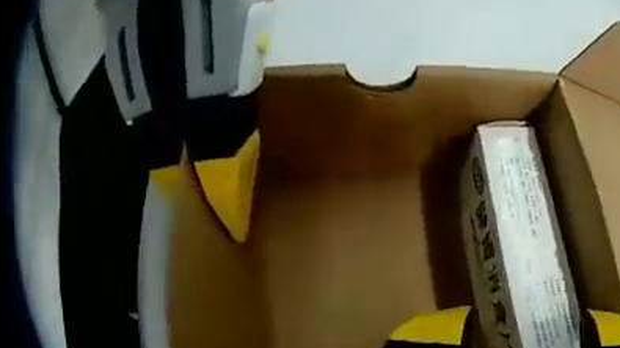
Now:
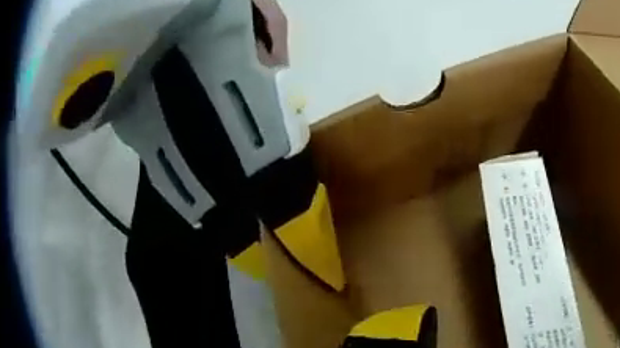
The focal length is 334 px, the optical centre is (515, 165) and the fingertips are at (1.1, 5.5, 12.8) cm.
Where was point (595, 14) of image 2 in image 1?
[593, 68]
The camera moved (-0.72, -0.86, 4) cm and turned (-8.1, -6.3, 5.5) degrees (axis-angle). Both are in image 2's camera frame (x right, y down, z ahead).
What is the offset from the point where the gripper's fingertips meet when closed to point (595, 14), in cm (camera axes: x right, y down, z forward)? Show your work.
Same point in image 1: (593, 68)
Lens distortion: too large to triangulate
Estimated depth: about 14.5 cm
Right of the camera: about 3.8 cm
Down from the camera: about -7.2 cm
Offset = (right, down, depth) - fingertips = (3.8, -7.2, 14.5) - (1.1, 5.5, 12.8) = (2.7, -12.7, 1.7) cm
Is that point where the fingertips would close? no
